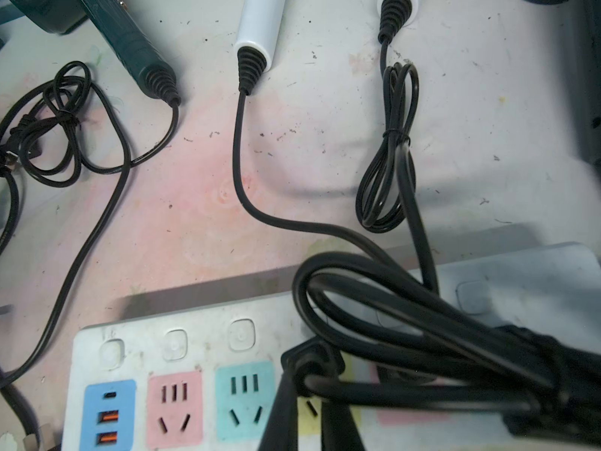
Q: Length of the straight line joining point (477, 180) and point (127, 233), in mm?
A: roughly 271 millimetres
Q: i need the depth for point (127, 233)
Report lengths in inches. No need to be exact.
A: Looks like 8 inches.
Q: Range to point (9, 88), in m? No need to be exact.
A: Depth: 0.30 metres.
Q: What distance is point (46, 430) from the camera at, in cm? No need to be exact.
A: Estimated at 18 centimetres.
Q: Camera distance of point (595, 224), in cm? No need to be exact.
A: It's 15 centimetres away.
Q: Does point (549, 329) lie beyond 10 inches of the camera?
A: no
